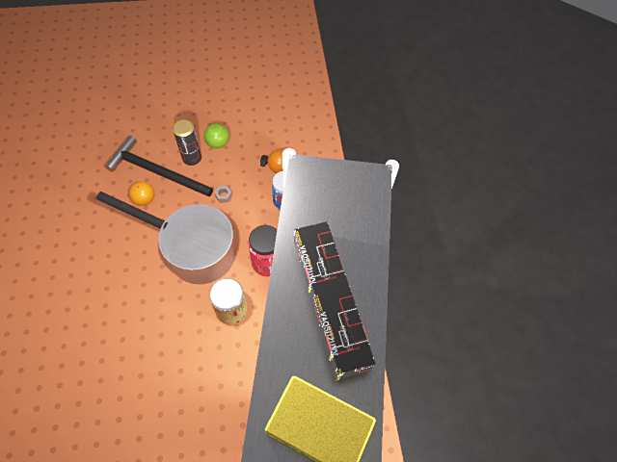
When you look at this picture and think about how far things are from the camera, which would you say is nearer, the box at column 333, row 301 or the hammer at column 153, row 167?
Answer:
the box
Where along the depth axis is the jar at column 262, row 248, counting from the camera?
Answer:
1.1 m
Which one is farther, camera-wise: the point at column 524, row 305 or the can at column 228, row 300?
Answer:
the point at column 524, row 305
